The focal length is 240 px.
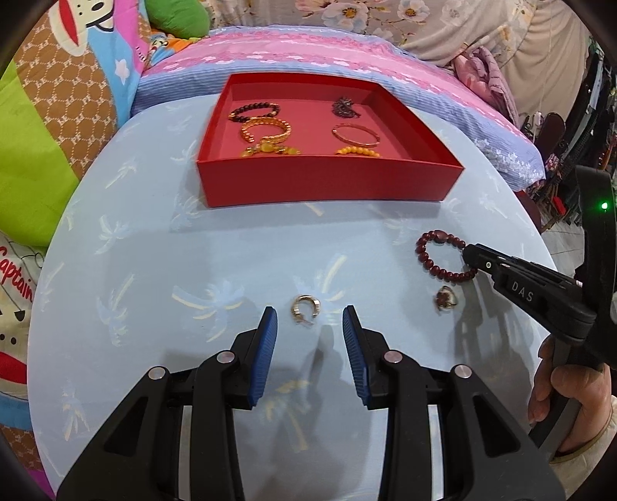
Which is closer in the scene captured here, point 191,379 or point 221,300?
point 191,379

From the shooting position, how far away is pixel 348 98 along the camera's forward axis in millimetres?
317

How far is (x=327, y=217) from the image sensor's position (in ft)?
0.644

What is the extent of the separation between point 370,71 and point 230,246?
0.507m

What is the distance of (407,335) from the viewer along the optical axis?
15.1 cm

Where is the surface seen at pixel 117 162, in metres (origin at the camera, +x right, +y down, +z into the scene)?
(-0.241, -0.110, 0.211)

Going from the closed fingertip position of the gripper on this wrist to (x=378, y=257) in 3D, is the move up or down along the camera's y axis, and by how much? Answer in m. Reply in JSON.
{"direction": "up", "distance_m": 0.029}

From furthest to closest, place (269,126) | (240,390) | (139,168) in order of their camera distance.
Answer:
(269,126) → (139,168) → (240,390)

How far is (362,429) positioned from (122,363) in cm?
16.4

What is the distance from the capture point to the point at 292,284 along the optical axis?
0.161 meters

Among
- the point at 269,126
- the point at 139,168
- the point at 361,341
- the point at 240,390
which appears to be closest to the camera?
the point at 240,390

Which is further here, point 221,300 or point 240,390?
point 221,300

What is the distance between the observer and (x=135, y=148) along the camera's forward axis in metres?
0.228

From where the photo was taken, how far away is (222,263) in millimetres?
163

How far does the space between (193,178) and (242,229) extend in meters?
0.086

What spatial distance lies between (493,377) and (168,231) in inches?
11.78

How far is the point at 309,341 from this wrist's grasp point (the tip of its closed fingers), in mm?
26

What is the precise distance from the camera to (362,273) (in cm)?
17.3

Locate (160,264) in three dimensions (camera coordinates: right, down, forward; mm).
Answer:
(-112, 11, 154)

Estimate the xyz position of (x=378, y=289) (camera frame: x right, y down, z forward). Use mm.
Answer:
(51, 29, 167)

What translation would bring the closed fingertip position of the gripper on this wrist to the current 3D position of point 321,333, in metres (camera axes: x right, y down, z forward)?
(0.008, 0.018, 0.015)

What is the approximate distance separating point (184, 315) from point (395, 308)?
14.7 centimetres

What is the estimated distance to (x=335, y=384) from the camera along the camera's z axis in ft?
0.423

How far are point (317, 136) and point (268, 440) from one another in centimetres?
30.0

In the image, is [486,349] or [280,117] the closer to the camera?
[486,349]

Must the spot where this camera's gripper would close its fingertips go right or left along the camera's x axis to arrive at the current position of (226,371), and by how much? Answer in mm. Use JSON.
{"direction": "left", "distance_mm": 28}

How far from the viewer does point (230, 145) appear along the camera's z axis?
0.235 meters
